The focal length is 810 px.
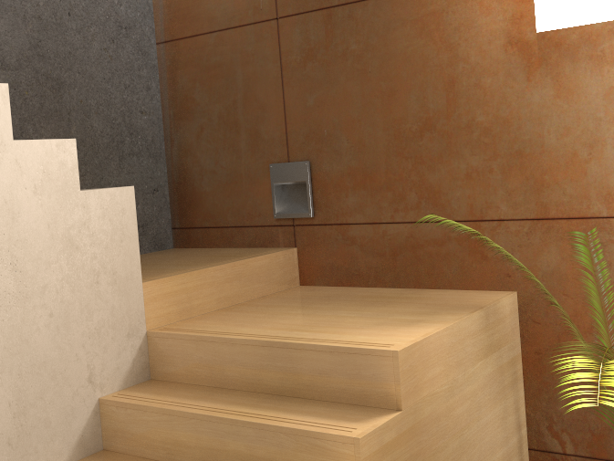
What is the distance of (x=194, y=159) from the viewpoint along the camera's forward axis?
13.5 feet

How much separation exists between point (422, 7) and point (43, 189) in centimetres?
170

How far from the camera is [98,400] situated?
9.27 ft

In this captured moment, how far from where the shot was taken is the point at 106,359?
2.85m

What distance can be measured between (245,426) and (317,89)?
5.67ft

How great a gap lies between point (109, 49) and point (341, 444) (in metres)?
2.46

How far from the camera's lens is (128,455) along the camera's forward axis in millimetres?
2764

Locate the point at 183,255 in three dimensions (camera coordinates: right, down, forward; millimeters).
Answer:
(-591, 117, 3884)

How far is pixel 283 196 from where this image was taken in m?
3.86

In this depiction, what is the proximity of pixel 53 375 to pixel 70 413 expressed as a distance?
0.51ft

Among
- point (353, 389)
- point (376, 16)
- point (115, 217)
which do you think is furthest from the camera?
point (376, 16)

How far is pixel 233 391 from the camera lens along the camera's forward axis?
2.78m

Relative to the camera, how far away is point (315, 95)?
3663 mm

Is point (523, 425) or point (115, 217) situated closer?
point (115, 217)

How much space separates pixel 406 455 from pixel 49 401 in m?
1.16

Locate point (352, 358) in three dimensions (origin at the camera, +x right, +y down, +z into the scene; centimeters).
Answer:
(14, 39, 251)

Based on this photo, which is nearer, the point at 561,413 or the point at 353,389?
the point at 353,389

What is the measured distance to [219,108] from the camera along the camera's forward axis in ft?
13.1

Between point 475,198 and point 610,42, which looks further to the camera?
point 475,198

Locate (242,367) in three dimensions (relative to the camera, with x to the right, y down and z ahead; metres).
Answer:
(-0.22, 0.46, 2.77)

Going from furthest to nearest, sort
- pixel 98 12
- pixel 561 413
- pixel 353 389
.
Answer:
pixel 98 12, pixel 561 413, pixel 353 389

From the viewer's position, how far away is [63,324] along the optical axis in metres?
2.70

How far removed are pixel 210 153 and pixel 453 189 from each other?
4.35 ft
